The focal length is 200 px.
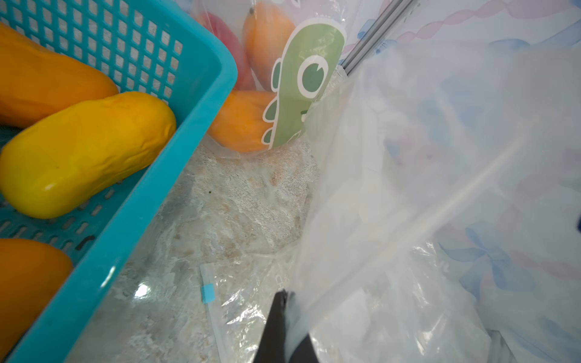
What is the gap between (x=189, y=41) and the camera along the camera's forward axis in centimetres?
16.8

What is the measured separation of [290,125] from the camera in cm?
26.3

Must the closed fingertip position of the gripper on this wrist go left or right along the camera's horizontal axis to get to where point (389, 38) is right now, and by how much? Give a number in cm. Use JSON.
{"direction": "right", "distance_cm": 27.5}

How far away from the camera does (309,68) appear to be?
0.240 metres

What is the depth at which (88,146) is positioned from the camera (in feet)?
0.456

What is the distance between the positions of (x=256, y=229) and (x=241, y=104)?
0.131 meters

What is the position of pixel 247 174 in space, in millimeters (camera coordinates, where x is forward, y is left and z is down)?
(264, 50, -12)

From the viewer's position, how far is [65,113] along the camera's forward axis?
0.140 meters

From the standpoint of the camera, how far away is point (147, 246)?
0.582 ft

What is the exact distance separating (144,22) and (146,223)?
0.160 meters

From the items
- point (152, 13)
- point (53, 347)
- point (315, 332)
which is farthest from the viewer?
point (315, 332)

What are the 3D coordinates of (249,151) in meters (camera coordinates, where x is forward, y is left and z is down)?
(0.259, 0.047, -0.040)

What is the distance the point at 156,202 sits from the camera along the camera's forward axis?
0.333 ft

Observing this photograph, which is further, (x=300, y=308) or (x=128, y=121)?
(x=128, y=121)

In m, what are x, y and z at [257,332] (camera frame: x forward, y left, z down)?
(0.197, 0.028, 0.134)

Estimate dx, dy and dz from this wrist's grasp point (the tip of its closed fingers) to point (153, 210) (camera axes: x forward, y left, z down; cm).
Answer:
(0.4, 6.5, -3.9)

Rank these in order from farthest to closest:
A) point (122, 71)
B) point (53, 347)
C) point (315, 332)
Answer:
point (315, 332) → point (122, 71) → point (53, 347)

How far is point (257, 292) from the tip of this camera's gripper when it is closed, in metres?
0.132

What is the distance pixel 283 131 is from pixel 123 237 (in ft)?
0.657

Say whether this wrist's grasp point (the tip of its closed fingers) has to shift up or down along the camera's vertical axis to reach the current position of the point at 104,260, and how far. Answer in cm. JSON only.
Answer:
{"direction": "up", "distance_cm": 2.2}

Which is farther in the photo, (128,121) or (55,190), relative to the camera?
(128,121)

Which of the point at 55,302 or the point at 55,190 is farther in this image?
the point at 55,190

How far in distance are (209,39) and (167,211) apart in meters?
0.150

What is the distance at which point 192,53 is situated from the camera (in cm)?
17.3

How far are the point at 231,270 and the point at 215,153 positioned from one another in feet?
0.423

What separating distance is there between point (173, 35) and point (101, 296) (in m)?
0.179

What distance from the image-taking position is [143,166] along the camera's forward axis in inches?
6.71
